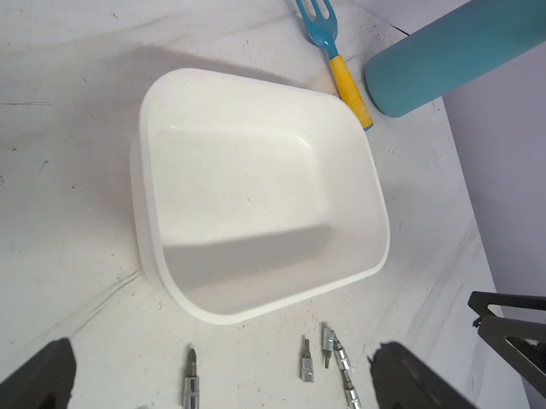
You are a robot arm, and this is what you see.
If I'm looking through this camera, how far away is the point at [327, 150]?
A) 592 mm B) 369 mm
B
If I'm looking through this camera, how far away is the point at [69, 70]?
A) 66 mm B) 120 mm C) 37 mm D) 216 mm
D
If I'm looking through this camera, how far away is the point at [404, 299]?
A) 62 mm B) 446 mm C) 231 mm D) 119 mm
B
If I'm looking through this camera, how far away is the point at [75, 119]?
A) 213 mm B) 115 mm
A
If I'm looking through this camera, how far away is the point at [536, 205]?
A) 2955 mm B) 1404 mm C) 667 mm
C
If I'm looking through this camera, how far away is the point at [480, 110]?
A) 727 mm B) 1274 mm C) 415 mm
A
